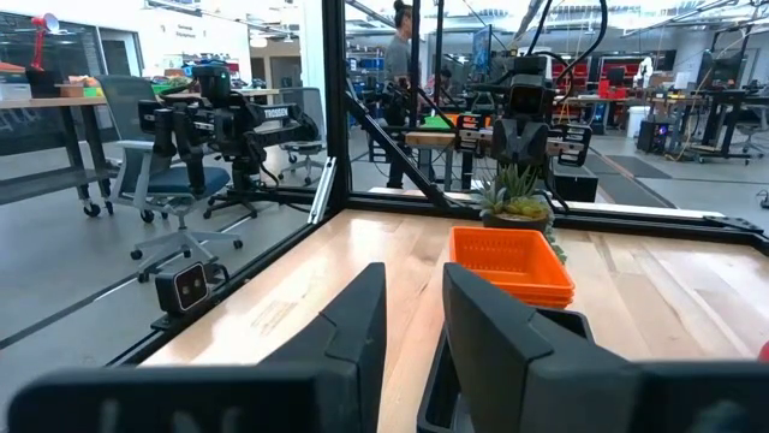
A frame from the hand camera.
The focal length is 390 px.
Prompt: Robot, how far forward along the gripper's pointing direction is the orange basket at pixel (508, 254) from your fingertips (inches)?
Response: 14.0

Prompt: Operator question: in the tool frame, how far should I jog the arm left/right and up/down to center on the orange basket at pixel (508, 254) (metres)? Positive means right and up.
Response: [0.148, -0.164]

